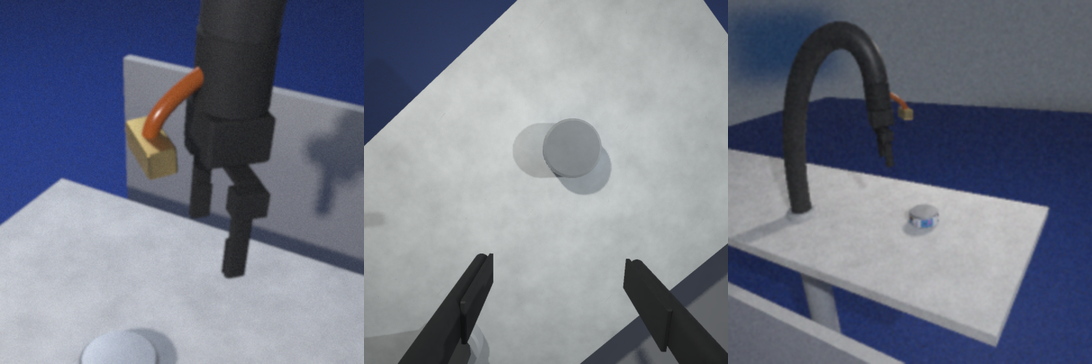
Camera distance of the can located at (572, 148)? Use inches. 10.1 in
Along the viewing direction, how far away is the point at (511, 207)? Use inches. 11.7 in
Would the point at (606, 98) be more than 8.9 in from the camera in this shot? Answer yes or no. yes
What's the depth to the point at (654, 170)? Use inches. 11.7 in
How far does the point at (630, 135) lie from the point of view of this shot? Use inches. 11.4 in
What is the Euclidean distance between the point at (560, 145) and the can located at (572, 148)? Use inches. 0.7 in
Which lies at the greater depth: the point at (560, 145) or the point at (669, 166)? the point at (669, 166)
